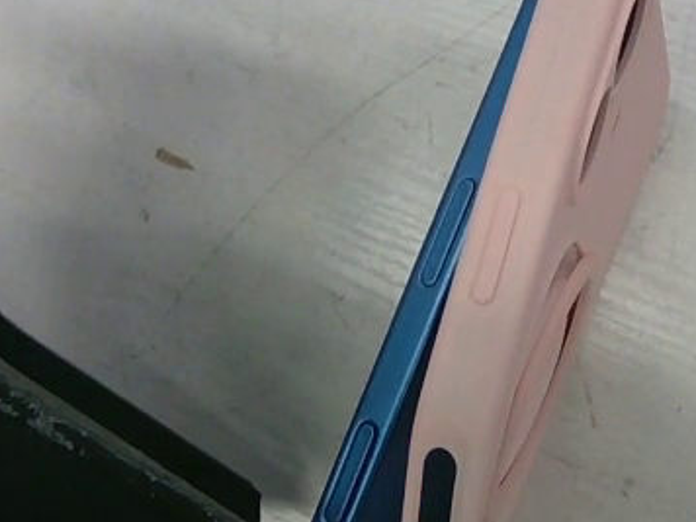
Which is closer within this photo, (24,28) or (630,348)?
(630,348)

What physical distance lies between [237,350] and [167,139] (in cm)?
5.4

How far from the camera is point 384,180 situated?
0.179 m

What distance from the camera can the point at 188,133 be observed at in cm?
19.5

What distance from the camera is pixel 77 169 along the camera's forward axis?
0.204m

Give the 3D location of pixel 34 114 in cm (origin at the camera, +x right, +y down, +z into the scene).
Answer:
(-7.9, -3.7, 20.7)

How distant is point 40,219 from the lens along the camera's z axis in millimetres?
208

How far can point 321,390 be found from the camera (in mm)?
185

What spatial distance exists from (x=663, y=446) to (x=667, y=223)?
49 millimetres

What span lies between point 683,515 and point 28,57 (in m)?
0.193

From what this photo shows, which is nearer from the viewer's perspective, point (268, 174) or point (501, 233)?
point (501, 233)

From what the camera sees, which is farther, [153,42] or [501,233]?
[153,42]

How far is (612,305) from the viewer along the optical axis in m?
0.164

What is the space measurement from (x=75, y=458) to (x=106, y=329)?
0.118 meters

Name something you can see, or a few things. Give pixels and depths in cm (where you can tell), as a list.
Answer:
- blue phone (397, 352): 10.7 cm
- pink case (564, 235)

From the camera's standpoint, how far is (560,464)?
168 mm

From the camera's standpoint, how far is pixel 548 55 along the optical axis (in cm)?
9.1

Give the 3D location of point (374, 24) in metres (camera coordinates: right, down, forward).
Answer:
(0.006, -0.053, 0.180)
